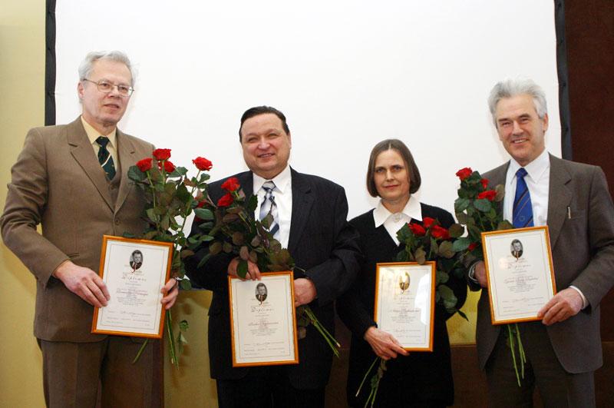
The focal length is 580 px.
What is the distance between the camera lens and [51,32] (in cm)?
331

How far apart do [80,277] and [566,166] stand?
2.00 m

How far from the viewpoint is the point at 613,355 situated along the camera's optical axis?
3428 millimetres

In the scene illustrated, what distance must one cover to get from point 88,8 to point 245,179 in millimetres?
1564

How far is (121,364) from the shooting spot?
7.52 ft

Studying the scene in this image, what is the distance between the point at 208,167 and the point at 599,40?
264 cm

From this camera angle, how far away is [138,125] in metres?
3.36

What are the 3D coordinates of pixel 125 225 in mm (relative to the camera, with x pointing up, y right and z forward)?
(-87, -733, 2334)

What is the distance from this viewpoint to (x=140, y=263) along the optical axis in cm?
225

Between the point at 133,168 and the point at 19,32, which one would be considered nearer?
the point at 133,168

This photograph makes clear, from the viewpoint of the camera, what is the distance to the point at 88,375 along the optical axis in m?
2.22

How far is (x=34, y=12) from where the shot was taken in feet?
11.3

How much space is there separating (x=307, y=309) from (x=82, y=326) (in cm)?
89

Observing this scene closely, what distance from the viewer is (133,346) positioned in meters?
2.31

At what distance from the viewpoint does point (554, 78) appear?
3.42m

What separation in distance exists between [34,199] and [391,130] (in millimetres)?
1979

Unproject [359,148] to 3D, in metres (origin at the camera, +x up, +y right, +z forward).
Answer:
(0.32, 0.31, 3.38)

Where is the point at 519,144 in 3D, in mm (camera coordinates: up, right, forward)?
(256, 907, 2471)

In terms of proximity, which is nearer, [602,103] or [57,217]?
[57,217]

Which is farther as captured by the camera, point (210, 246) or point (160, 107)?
point (160, 107)

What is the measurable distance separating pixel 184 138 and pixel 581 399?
239cm
